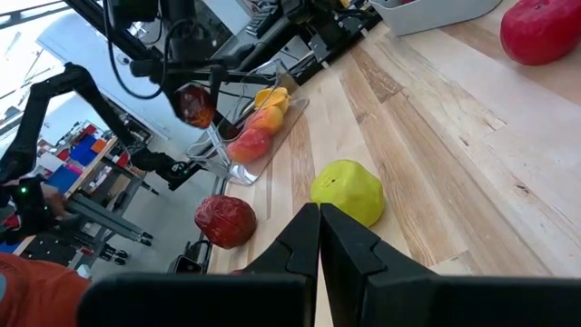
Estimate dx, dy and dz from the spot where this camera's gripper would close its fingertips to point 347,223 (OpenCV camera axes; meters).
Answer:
(0.006, -0.002, -0.024)

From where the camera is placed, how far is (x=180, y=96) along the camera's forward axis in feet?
1.673

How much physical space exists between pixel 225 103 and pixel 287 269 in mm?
769

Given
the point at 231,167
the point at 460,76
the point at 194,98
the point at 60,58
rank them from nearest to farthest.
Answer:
1. the point at 460,76
2. the point at 194,98
3. the point at 231,167
4. the point at 60,58

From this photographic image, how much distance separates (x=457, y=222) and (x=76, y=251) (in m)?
3.619

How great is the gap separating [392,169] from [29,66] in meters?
4.452

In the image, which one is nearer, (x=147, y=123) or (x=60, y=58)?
(x=60, y=58)

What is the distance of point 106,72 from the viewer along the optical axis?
3.653 metres

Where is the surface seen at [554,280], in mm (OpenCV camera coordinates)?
(32, 14, 36)

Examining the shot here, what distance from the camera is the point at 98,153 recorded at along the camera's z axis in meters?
3.591

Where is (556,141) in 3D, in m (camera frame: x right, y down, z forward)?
(0.215, -0.019, 0.237)

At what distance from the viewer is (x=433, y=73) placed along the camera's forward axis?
0.401 metres

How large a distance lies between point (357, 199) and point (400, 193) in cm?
6.2

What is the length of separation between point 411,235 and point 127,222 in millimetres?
3569

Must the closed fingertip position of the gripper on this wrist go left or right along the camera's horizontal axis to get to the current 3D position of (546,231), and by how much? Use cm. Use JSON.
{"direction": "right", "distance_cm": 16.8}

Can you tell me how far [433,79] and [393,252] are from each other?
389mm

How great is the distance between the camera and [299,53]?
985mm

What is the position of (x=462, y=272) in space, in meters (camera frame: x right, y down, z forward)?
(0.131, 0.082, 0.224)

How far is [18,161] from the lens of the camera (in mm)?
671

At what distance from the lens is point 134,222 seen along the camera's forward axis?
385.6 centimetres

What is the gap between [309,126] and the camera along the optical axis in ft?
1.828

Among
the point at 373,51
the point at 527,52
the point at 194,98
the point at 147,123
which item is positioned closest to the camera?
the point at 527,52

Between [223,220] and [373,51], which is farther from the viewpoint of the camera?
[373,51]

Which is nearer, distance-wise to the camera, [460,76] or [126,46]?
[460,76]

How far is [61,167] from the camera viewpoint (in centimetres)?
314.9

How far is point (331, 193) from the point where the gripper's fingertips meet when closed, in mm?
181

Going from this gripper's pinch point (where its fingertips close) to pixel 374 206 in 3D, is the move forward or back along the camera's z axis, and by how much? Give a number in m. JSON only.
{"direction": "forward", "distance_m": 0.179}
